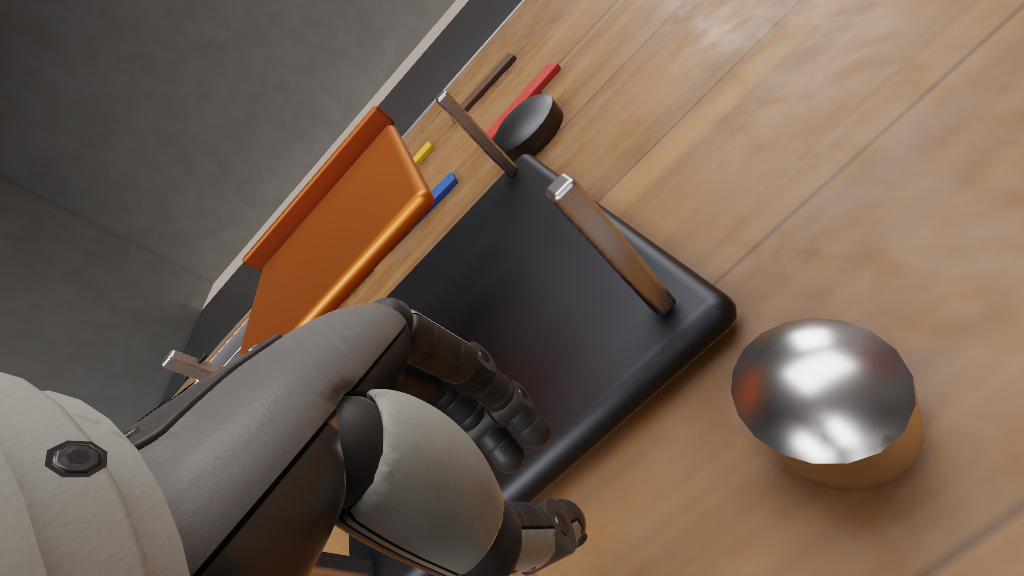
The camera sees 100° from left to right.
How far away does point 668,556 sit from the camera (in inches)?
7.08

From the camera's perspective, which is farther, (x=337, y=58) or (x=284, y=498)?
(x=337, y=58)

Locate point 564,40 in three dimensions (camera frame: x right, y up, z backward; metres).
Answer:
(0.067, 0.318, -0.553)

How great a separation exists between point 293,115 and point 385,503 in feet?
25.630

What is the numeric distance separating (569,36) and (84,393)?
250.79 inches

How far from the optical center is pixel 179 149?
250.10 inches

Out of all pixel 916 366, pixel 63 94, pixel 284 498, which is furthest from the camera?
pixel 63 94

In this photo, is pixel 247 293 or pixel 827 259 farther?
pixel 247 293

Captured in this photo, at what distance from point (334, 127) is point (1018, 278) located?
7797 mm

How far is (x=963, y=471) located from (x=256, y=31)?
777.5 centimetres

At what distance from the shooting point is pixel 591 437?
0.215 m

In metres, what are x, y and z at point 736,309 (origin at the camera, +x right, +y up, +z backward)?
(0.108, -0.010, -0.208)

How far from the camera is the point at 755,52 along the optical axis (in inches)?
12.10

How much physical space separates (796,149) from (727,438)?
16.8 cm

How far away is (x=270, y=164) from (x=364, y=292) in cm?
753.8

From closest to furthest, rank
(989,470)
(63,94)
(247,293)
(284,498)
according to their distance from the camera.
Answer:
(284,498) → (989,470) → (247,293) → (63,94)

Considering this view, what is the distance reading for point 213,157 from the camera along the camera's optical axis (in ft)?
21.466

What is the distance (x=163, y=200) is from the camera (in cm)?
661.2

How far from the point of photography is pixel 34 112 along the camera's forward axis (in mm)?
5637

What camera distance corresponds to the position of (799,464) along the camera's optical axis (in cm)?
14.5

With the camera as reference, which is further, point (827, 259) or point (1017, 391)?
point (827, 259)

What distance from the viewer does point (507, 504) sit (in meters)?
0.095

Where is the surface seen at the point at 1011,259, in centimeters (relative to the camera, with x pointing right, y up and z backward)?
(18.4, 1.0, -15.9)
